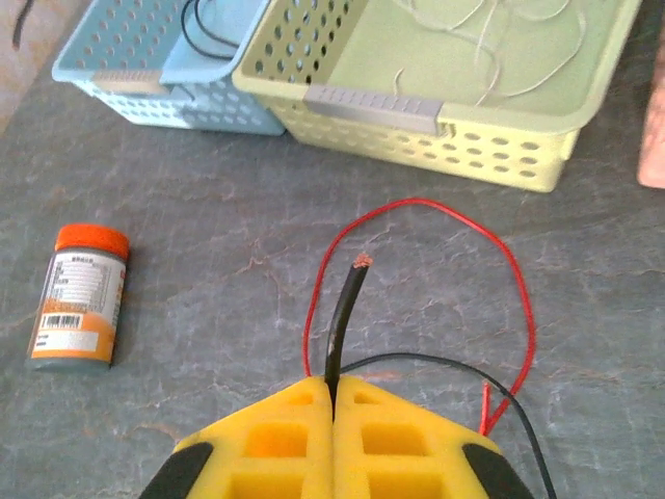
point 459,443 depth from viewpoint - 6.3 cm.
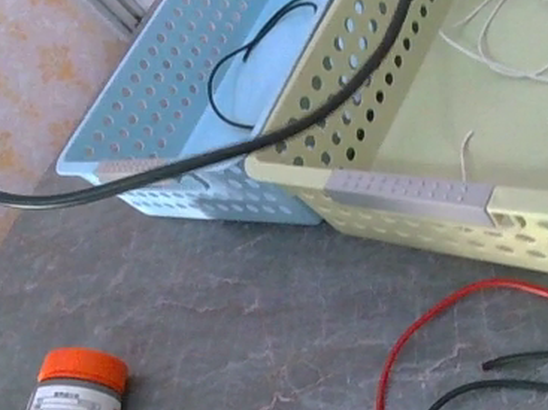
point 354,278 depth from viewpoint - 32.9 cm.
